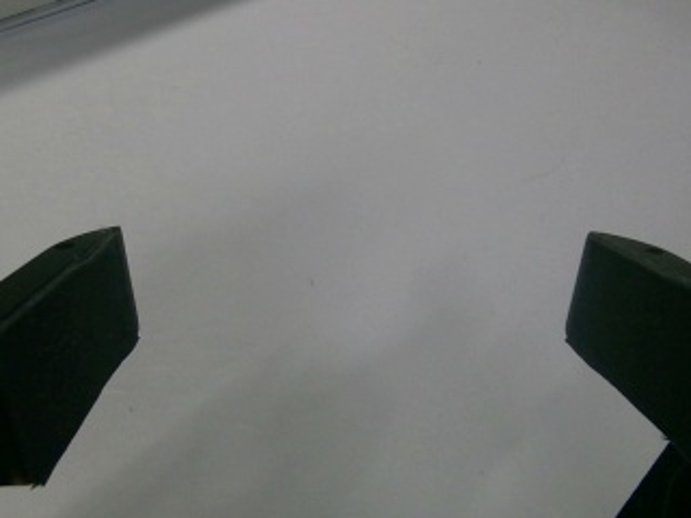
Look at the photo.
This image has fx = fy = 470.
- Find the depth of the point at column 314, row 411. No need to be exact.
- ~0.13 m
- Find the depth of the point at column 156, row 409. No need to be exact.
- ~0.13 m
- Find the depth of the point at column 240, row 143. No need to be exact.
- ~0.19 m
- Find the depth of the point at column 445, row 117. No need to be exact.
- ~0.20 m
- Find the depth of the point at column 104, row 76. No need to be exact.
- ~0.20 m
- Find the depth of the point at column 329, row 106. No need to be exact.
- ~0.20 m
